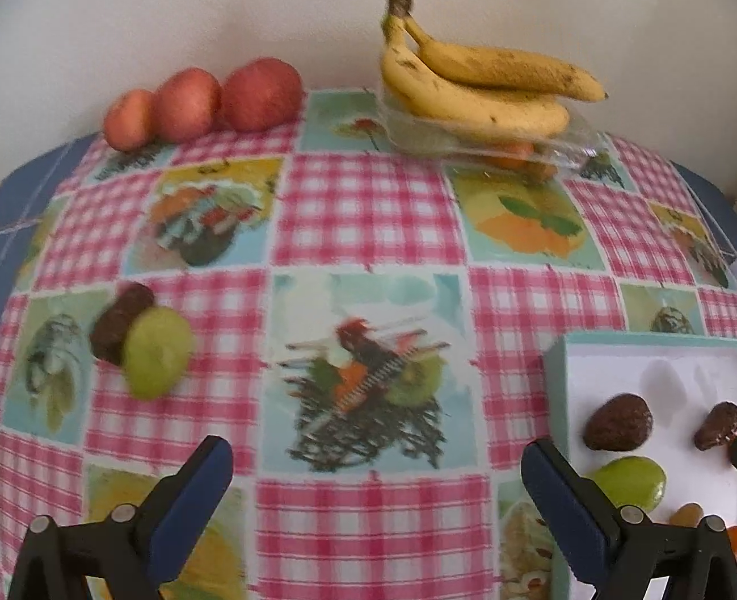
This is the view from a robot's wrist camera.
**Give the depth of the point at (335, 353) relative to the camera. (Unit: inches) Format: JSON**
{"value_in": 7.5}

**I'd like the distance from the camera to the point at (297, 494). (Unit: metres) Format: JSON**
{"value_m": 0.153}

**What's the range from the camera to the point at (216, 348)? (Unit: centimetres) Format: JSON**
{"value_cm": 19.0}

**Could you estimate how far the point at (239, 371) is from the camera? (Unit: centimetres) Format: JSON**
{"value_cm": 18.4}

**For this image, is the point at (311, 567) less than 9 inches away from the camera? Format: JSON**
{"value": true}

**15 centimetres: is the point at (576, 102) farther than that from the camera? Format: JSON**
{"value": true}

